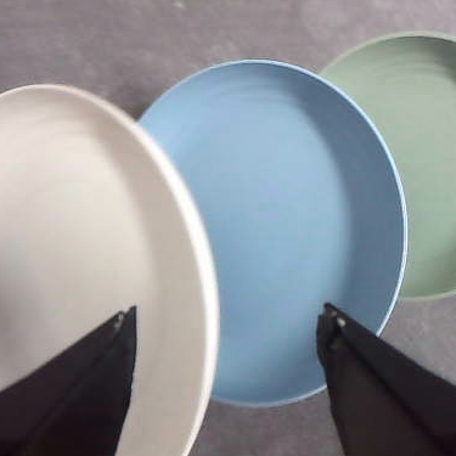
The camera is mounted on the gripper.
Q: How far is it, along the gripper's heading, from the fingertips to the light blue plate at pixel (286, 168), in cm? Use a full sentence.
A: Along where the gripper points, the separation between its tips and the light blue plate at pixel (286, 168) is 20.6 cm.
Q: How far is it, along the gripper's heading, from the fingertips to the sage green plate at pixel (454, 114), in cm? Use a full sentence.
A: Along where the gripper points, the separation between its tips and the sage green plate at pixel (454, 114) is 28.9 cm.
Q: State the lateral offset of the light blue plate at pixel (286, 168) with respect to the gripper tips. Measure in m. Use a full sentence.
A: Laterally, the light blue plate at pixel (286, 168) lies away from the gripper tips by 0.034 m right.
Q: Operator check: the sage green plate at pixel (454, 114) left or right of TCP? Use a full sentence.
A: The lateral correction needed for the sage green plate at pixel (454, 114) is to the right.
